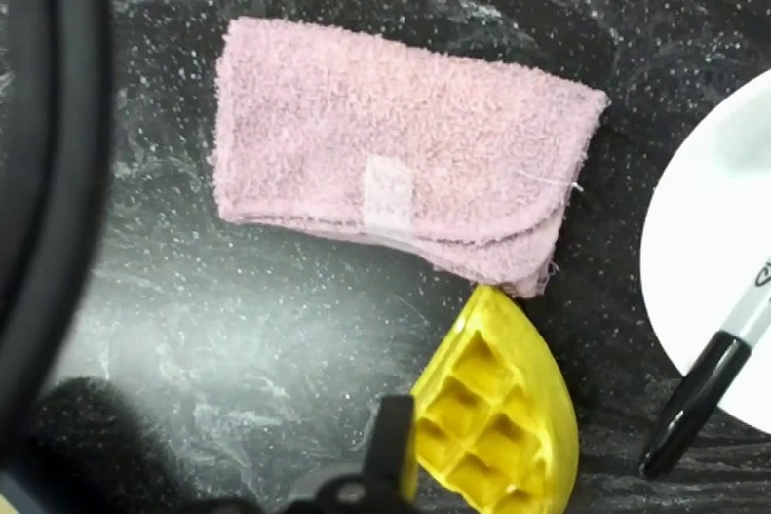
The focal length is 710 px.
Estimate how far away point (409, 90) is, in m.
0.250
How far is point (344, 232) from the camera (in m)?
0.278
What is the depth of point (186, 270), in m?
0.336
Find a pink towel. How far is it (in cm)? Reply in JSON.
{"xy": [395, 145], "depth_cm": 25.8}
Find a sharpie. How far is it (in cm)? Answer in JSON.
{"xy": [703, 386], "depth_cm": 21.8}
